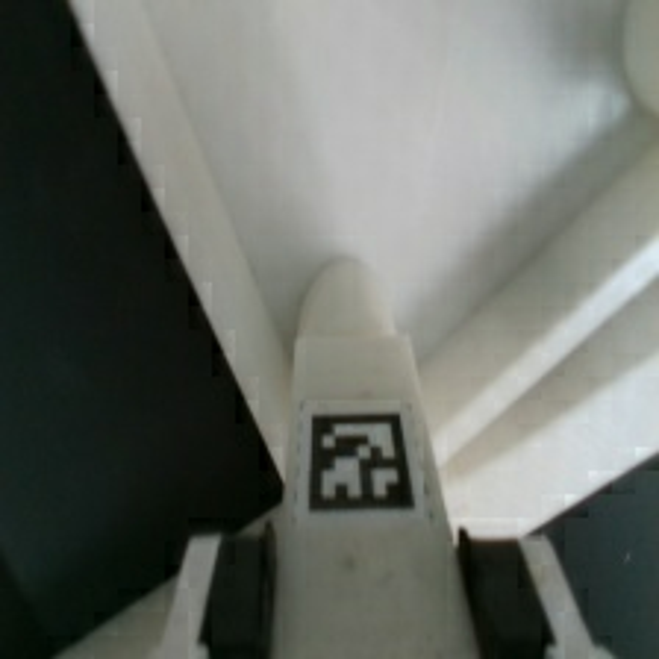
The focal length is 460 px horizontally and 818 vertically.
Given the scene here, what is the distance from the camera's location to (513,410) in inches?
5.94

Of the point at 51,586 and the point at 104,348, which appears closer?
the point at 104,348

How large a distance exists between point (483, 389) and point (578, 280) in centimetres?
3.2

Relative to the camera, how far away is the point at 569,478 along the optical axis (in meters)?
0.147

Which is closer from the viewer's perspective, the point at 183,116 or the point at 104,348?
the point at 183,116

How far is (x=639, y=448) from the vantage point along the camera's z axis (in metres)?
0.145

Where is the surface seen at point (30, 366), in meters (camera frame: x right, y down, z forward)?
(-0.106, 0.008, 0.163)

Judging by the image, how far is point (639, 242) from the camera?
13.0 cm

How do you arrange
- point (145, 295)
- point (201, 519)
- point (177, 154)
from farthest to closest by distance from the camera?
point (201, 519), point (145, 295), point (177, 154)

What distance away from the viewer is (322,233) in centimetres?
15.4

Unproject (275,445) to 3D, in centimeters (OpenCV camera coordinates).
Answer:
(-1.8, 2.1, 14.0)

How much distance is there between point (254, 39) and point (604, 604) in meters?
0.189

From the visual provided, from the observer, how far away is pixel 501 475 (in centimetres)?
14.6

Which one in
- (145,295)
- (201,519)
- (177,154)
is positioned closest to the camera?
(177,154)

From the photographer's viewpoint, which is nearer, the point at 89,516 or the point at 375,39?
the point at 375,39

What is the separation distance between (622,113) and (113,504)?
193 millimetres

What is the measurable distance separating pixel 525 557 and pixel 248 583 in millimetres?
42

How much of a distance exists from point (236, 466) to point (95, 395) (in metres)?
0.052

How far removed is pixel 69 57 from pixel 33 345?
0.193 ft

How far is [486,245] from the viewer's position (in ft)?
0.513

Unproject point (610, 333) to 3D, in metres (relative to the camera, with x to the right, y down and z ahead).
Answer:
(0.089, 0.002, 0.150)

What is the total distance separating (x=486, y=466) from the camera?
0.146 metres

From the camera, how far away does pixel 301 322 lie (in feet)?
0.507
